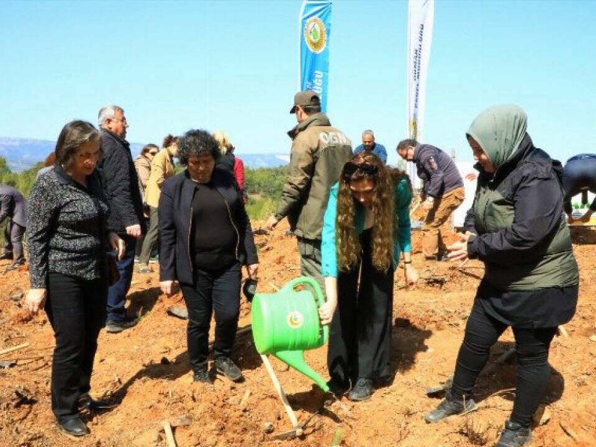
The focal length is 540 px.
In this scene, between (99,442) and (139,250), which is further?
(139,250)

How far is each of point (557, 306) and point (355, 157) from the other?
1.40 metres

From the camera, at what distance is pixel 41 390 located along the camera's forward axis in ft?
13.6

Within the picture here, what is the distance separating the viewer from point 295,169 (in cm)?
417

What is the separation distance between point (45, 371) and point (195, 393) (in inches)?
67.5

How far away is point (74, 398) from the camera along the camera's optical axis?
3.54 metres

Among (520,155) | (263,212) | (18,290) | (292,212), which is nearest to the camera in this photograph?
(520,155)

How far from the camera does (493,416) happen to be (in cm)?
331

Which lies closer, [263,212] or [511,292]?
[511,292]

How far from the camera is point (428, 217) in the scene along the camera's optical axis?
805 centimetres

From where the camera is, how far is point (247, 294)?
388 centimetres

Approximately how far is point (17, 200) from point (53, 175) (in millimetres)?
7179

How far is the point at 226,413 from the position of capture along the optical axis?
3653mm

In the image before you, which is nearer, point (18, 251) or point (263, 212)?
point (18, 251)

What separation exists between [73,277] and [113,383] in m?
1.54

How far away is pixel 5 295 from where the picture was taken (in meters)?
7.40

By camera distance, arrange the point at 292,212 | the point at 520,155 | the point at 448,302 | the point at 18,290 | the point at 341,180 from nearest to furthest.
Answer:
the point at 520,155 < the point at 341,180 < the point at 292,212 < the point at 448,302 < the point at 18,290

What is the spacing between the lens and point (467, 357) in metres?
3.14

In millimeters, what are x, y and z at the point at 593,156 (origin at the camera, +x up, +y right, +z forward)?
(964, 4266, 7483)

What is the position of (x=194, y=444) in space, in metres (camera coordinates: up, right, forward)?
(-1.36, -0.63, 3.37)

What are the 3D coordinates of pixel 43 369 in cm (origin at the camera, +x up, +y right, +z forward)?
(-129, -224, 491)

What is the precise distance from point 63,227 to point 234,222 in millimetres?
1146

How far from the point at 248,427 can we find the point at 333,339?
0.80 metres
